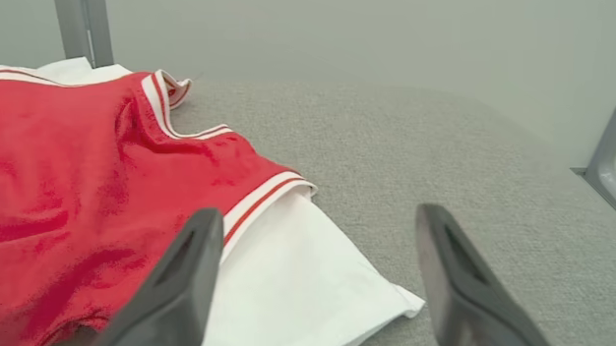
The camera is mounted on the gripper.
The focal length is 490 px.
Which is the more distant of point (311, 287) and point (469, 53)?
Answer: point (469, 53)
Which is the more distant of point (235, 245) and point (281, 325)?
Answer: point (235, 245)
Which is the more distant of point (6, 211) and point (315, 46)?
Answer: point (315, 46)
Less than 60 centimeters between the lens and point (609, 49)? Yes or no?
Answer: no
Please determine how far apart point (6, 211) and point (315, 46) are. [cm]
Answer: 66.7
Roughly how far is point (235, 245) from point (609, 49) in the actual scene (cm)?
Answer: 90.5
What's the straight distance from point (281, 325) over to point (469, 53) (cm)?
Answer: 76.3
